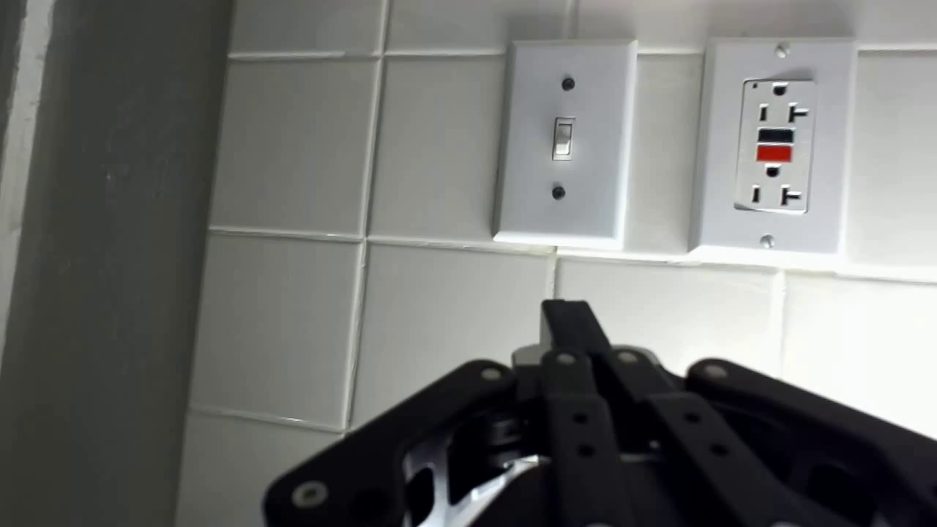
The white switch plate located at column 571, row 217 is roughly 2.7 inches across.
The toggle light switch located at column 564, row 121 and the white switch plate located at column 571, row 217 are 2.1 inches apart.
In camera coordinates, the toggle light switch located at column 564, row 121 has a depth of 11.4 inches.
At full length, the white switch plate located at column 571, row 217 measures close to 4.4 inches.
The camera is separated from the white switch plate located at column 571, row 217 by 11.1 inches.
